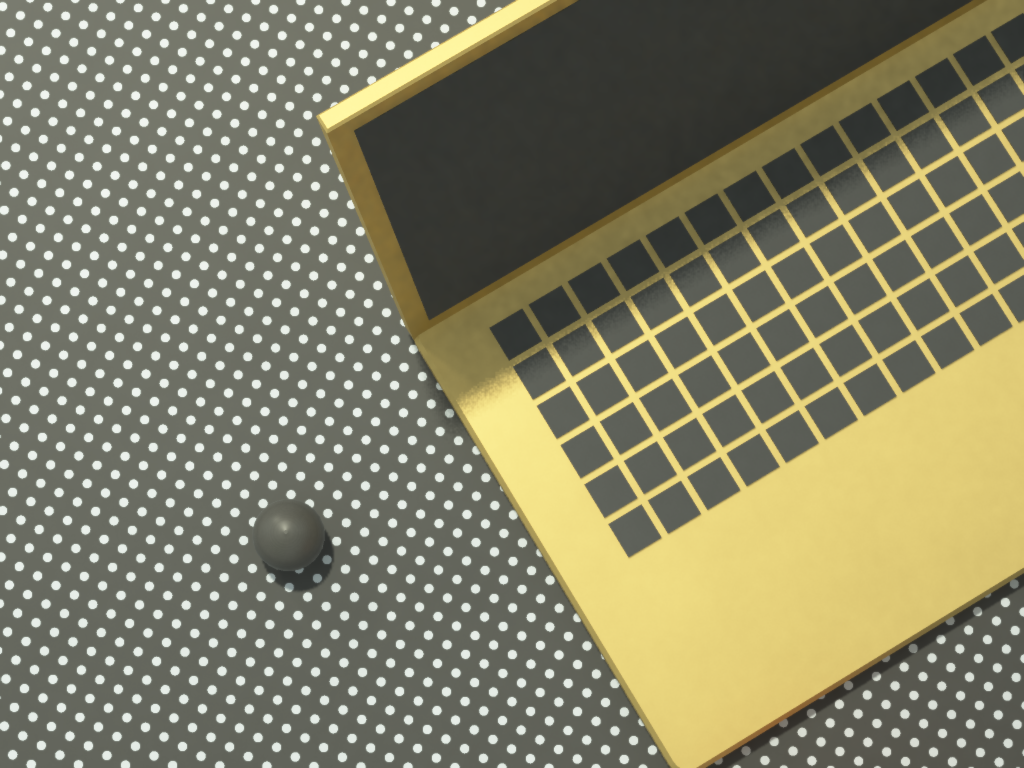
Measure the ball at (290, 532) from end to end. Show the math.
Actual span ≈ 2.9 cm
Edges: (263, 560), (313, 510)
Apparent span = sqrt((313 - 263)^2 + (560 - 510)^2) = 71 px
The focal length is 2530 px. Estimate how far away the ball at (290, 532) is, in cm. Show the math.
Distance = focal length * actual span / apparent span = 2530 * 2.9 / 71 = 103.3 cm
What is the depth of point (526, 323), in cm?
104.8
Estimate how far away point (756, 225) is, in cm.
105.5
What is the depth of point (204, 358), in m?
1.058
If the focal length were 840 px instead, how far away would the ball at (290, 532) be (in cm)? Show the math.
Distance = focal length * actual span / apparent span = 840 * 2.9 / 71 = 34.3 cm
